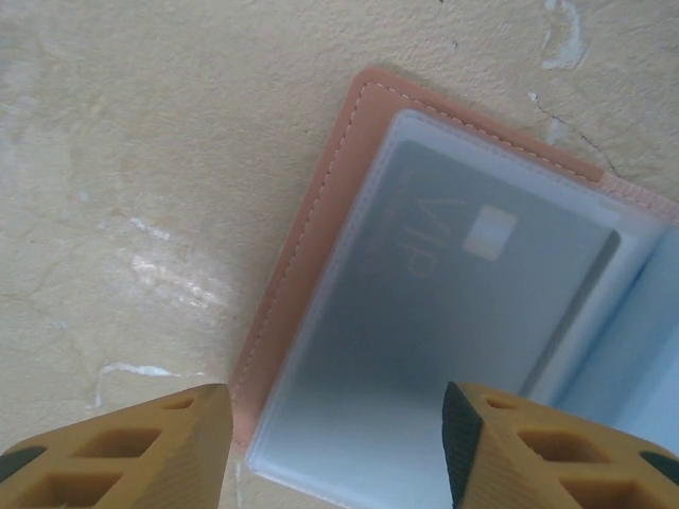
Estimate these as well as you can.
**Question:** Any idea how far the spot at pixel x=582, y=86 is from the card holder at x=306, y=249 (centimeters)?
**Answer:** 7.1

**Question:** how far away is the card holder at x=306, y=249 from the camera in this shot
Measure in centimeters.
**Answer:** 10.1

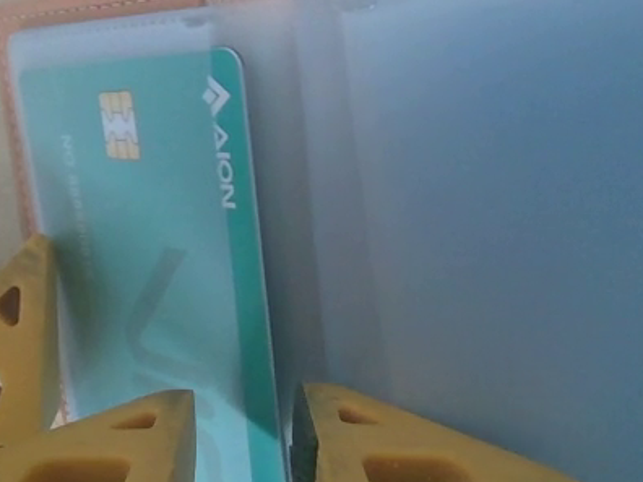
**Question:** Any idea how far the spot at pixel x=460, y=328 is from the teal credit card at x=155, y=237 (centimeters)?
**Answer:** 4.9

**Question:** how far away is the spot at pixel x=229, y=180 from the camera in this shot
Measure in centimeters.
**Answer:** 9.0

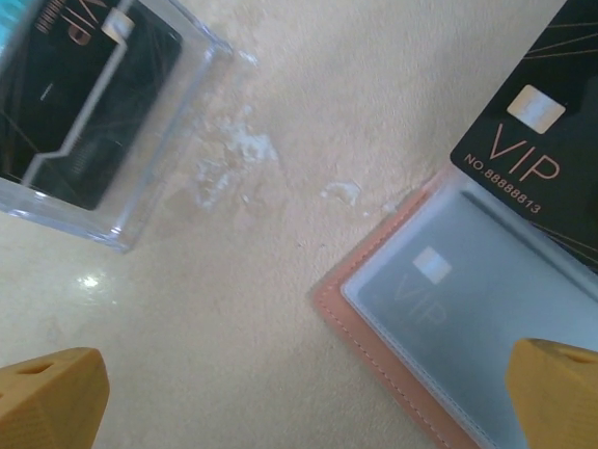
**Question:** Any idea how far the sleeve at x=428, y=279 is from the black VIP credit card at x=564, y=164 (centimeters)?
**Answer:** 5.4

**Question:** how far away is the sleeve at x=428, y=279 from the camera in this shot
Measure in centimeters.
**Answer:** 13.7

